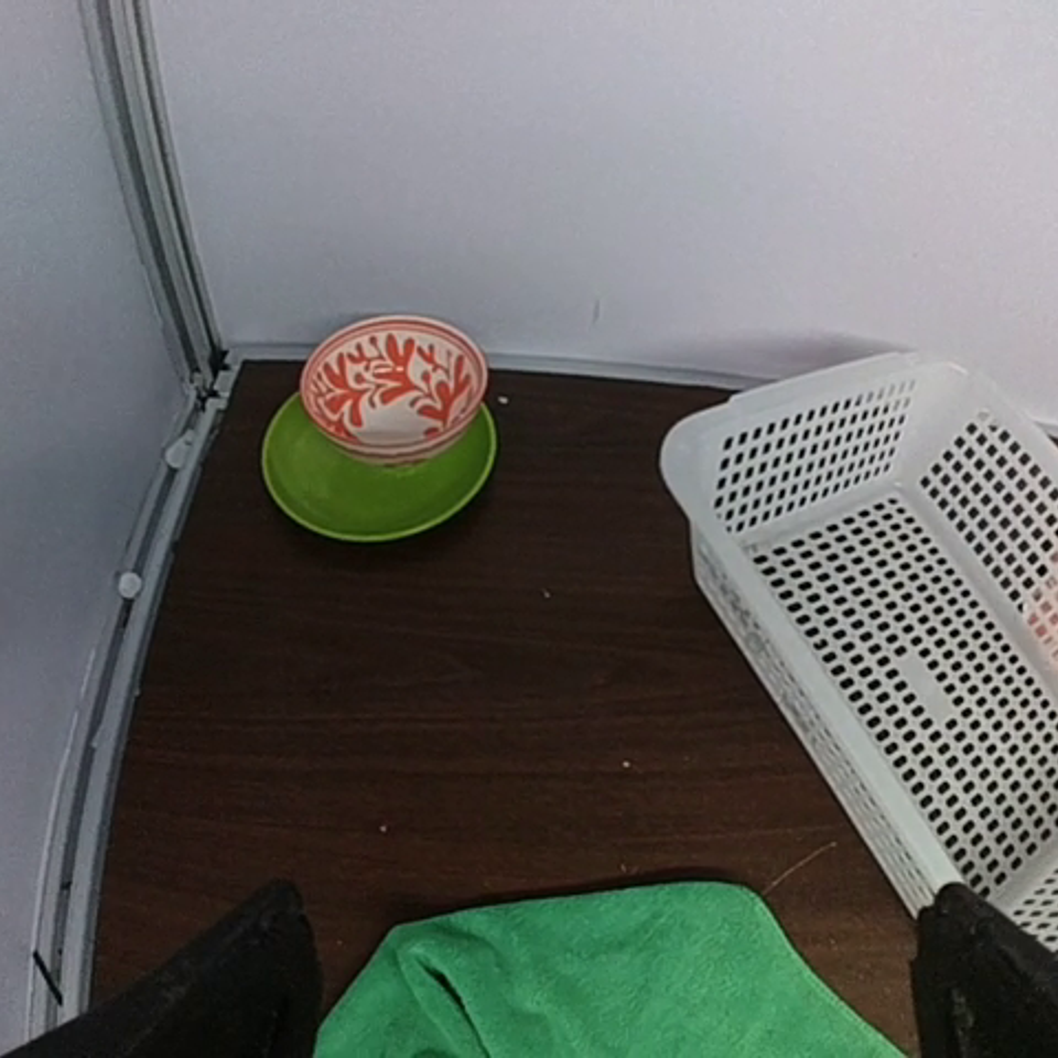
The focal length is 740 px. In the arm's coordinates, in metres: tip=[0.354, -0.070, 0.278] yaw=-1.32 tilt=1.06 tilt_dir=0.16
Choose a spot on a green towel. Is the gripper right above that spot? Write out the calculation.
Green towel: pixel (686, 968)
Spot straight below the gripper: (530, 992)
Offset right in the image ≈ 0.072 m
Offset up in the image ≈ 0.012 m
Image right, in the arm's axes = (cos(yaw), sin(yaw)) = (cos(-1.32), sin(-1.32)) = (0.248, -0.969)
Image up, in the arm's axes = (-sin(yaw), cos(yaw)) = (0.969, 0.248)
Move = offset right * image right + offset up * image up = 0.072 * (0.248, -0.969) + 0.012 * (0.969, 0.248) = (0.029, -0.067) m
Goal = tip + move = (0.354, -0.070) + (0.029, -0.067) = (0.383, -0.137) m
Distance to move = sqrt(0.029^2 + (-0.067)^2) = 0.073 m
Lined up (within 0.02 m)? 0.073 >= 0.02, so no
